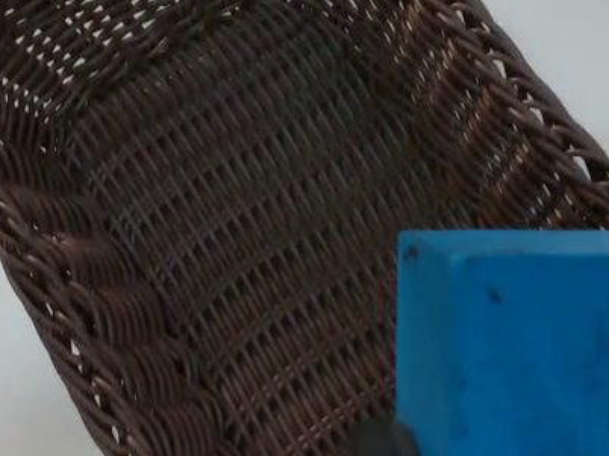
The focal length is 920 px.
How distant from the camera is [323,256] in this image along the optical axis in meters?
0.360

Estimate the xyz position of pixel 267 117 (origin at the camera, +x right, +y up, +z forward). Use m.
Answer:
(-0.015, 0.046, 0.381)

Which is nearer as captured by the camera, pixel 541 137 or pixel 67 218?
pixel 541 137

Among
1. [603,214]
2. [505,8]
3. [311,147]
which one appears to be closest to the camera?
[603,214]

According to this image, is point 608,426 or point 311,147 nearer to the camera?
point 608,426

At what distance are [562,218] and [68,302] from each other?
0.561 feet

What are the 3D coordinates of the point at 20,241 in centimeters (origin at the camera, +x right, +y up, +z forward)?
(-9.7, -0.5, 31.2)

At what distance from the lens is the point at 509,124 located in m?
0.331

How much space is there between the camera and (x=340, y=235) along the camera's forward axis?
36.3 centimetres

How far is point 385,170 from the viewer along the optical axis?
372 mm

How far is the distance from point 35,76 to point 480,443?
31.5 centimetres

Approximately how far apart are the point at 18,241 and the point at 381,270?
136mm

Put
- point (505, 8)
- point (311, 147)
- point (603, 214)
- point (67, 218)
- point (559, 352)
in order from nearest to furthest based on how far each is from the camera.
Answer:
point (559, 352), point (603, 214), point (67, 218), point (311, 147), point (505, 8)

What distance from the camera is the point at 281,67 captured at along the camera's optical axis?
0.389 metres

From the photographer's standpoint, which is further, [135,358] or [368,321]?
[368,321]

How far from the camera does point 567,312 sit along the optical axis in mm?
94

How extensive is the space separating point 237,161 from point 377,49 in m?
0.074

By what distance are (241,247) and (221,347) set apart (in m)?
0.041

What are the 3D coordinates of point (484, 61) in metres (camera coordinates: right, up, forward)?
(0.063, 0.059, 0.331)

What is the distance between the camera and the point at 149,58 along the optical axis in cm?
39.0

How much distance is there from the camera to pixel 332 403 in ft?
1.116

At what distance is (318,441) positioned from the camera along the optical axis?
33.5cm

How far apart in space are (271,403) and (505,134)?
129mm
